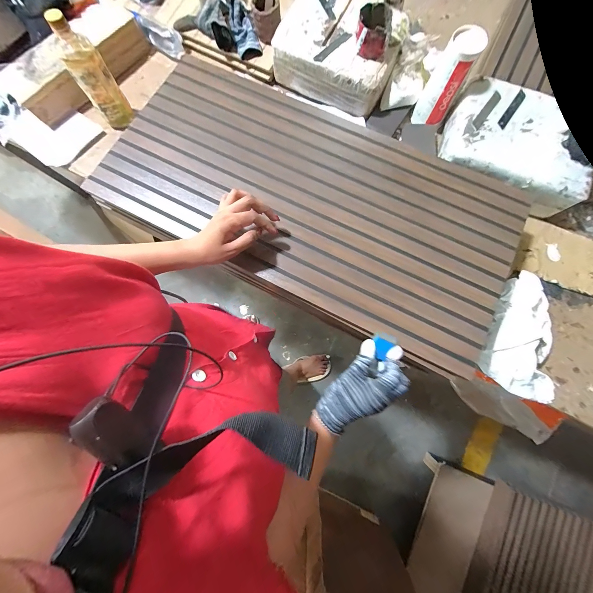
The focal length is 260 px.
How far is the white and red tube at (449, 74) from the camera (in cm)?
54.9
